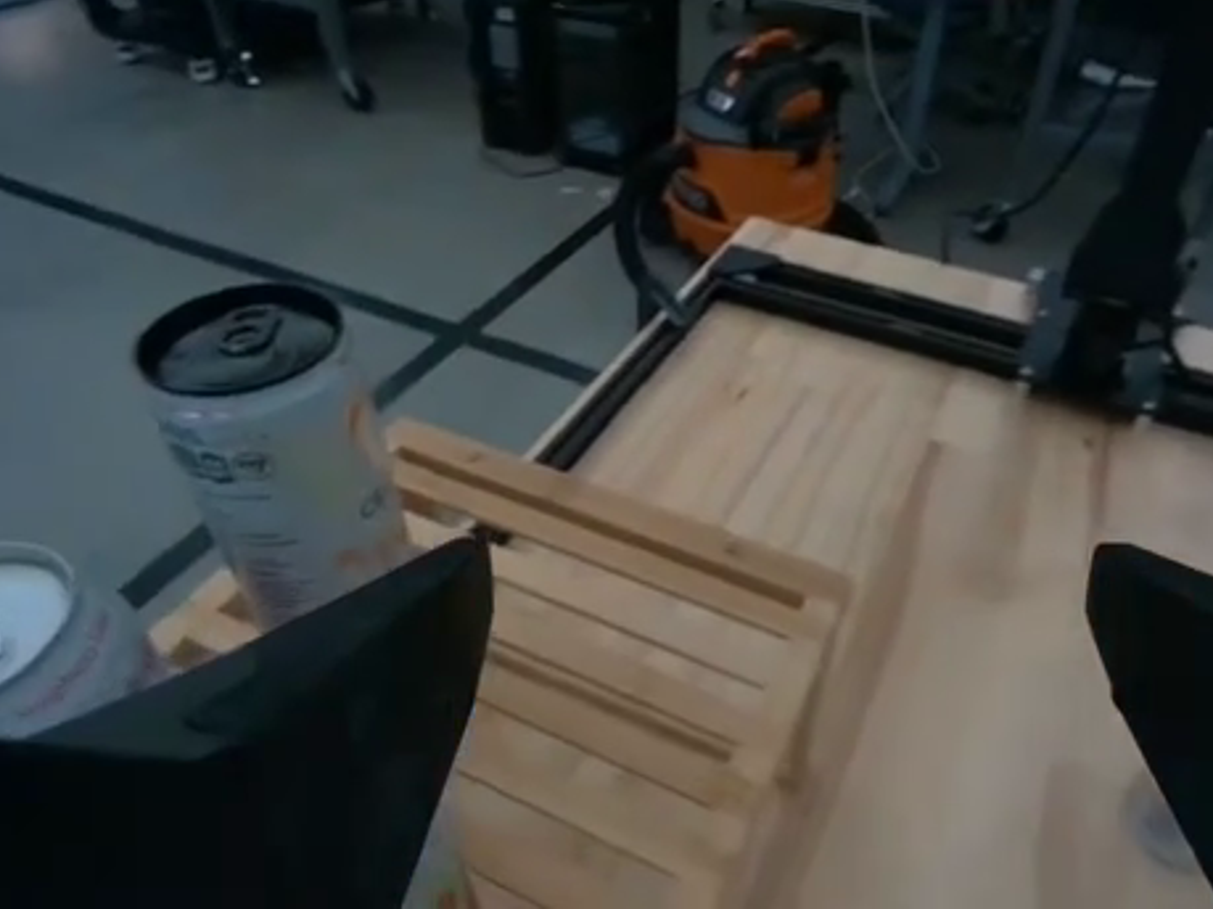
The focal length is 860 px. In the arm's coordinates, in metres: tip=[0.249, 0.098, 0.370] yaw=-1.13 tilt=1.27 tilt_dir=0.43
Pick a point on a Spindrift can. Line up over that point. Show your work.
Spindrift can: at (262, 397)
Where the gripper would land: below the image
Gap right in the image ≈ -0.135 m
Gap up in the image ≈ 0.113 m
Image right, in the arm's axes = (cos(yaw), sin(yaw)) = (cos(-1.13), sin(-1.13)) = (0.427, -0.904)
Image up, in the arm's axes = (-sin(yaw), cos(yaw)) = (0.904, 0.427)
Move = gap right × image right + gap up × image up = -0.135 × (0.427, -0.904) + 0.113 × (0.904, 0.427) = (0.045, 0.170) m
Goal = tip + move = (0.249, 0.098) + (0.045, 0.170) = (0.294, 0.268) m
Distance to move = √(0.045² + 0.170²) = 0.176 m
Lined up before the move (within 0.02 m)? 0.176 ≥ 0.02, so no
